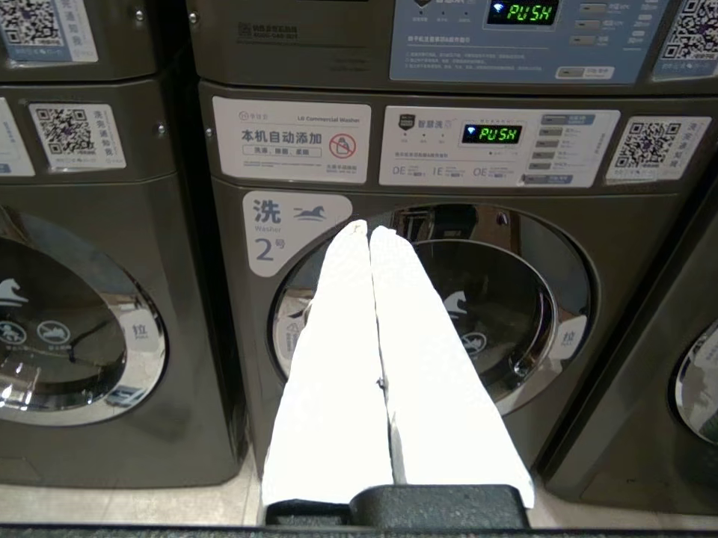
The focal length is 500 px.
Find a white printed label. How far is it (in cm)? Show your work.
Position in the image: (288, 140)
Edges: (217, 136), (368, 144)
Span in pixels = √((368 − 217)² + (144 − 136)²) = 151 px
True span ≈ 18.8 cm
Depth = focal length × true span / span in pixels = 500 × 18.8 / 151 = 62.3 cm
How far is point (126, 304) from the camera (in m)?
0.808
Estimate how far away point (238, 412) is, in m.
1.147
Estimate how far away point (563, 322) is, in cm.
82.1
